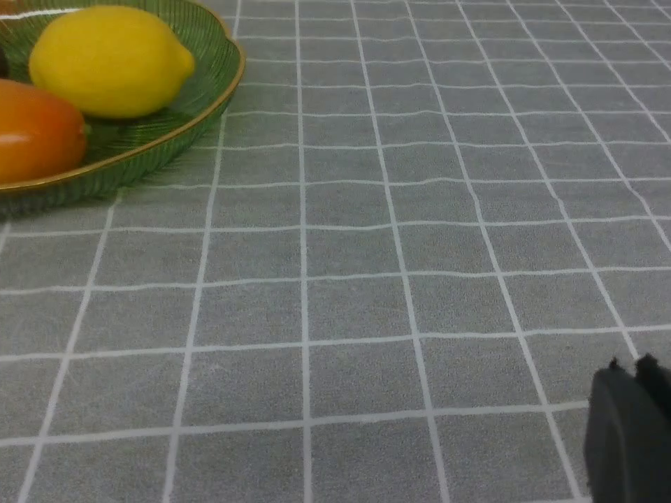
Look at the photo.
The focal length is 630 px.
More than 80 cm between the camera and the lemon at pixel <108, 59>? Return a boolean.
false
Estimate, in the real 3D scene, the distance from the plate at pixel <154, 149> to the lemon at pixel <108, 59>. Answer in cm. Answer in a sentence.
Between the plate at pixel <154, 149> and the lemon at pixel <108, 59>, the distance is 7 cm.
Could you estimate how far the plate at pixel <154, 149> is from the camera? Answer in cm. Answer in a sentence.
Along the camera's viewing axis, the plate at pixel <154, 149> is 33 cm out.
